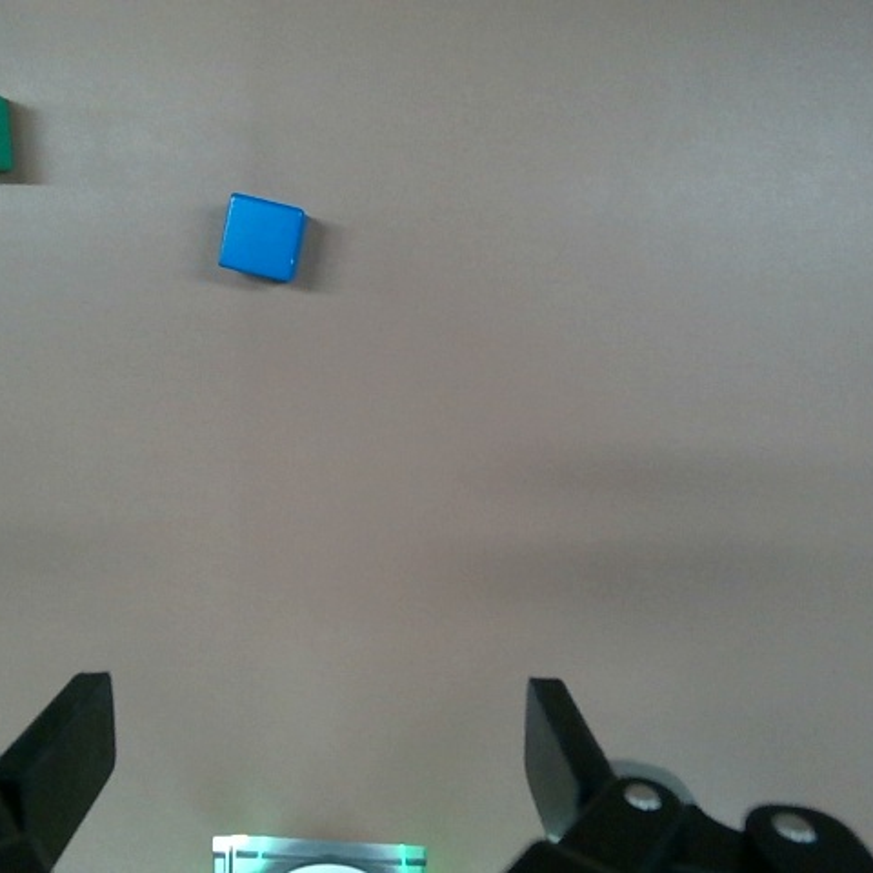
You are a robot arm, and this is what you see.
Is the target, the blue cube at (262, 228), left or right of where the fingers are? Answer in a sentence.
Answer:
With the gripper as reference, the blue cube at (262, 228) sits to the left.
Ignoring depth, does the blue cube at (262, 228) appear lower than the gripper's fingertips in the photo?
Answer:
No.
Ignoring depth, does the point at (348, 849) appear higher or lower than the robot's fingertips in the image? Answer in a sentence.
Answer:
The point at (348, 849) is lower in the image.
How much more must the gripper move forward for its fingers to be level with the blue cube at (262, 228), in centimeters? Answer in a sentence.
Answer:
The approach depth from the fingertips to the blue cube at (262, 228) is about 33.3 cm.
